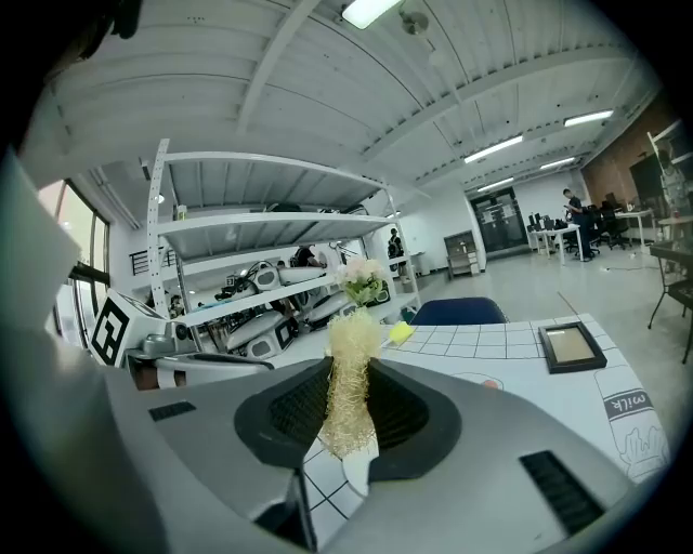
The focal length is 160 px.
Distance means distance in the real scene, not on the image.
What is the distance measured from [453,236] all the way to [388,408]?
5154 mm

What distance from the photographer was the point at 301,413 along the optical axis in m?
0.07

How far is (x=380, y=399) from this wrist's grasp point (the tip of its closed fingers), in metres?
0.04

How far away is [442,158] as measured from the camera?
281.2cm

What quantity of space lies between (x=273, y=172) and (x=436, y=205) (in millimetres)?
4739

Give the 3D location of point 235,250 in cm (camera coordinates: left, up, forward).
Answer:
(93.3, 23.4, 116.3)

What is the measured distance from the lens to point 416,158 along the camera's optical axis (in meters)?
2.77

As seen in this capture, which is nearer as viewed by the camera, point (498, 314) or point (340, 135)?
point (498, 314)

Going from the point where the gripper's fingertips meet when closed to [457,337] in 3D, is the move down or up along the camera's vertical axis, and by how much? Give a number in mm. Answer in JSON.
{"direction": "down", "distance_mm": 106}

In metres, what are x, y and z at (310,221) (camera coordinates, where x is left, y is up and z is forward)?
(0.264, 0.381, 1.026)

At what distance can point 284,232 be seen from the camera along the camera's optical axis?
1152 millimetres

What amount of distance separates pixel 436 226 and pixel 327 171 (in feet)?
14.16

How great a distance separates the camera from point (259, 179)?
1010 mm

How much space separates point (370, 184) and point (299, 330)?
1589 mm

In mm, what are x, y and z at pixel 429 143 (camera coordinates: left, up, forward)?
(-1438, 2480, 2303)

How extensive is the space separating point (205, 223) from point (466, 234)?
16.913ft

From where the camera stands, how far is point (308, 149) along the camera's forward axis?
1.98m

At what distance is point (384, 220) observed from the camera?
1.56 meters

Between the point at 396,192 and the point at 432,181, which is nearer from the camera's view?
the point at 432,181

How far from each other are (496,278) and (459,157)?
9.309 feet

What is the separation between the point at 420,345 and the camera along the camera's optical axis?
0.42 m

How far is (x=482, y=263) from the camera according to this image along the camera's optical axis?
12.365 ft

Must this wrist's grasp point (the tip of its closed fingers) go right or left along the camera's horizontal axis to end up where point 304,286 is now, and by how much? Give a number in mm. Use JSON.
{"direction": "left", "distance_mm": 248}

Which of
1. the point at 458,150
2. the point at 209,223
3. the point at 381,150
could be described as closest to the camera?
the point at 209,223

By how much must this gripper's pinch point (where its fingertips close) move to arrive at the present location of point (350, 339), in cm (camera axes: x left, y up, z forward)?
(-0.7, 1.4, -0.4)

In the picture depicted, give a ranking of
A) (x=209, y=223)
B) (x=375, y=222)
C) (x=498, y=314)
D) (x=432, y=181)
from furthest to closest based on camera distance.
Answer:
(x=432, y=181)
(x=375, y=222)
(x=209, y=223)
(x=498, y=314)

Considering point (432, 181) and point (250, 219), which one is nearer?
point (250, 219)
